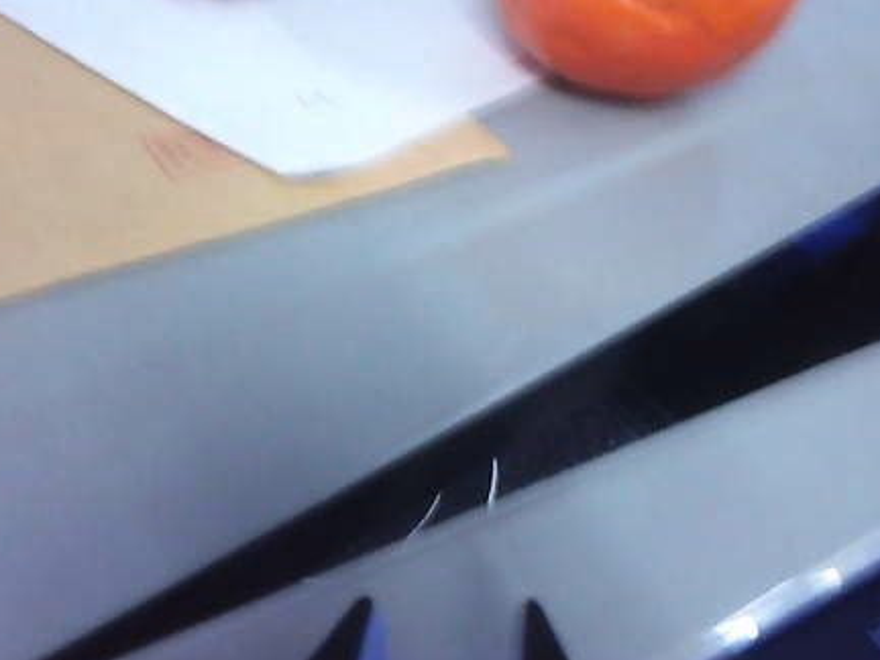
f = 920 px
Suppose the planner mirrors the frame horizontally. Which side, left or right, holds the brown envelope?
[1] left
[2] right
[2]
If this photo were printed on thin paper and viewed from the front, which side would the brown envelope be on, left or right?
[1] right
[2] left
[2]
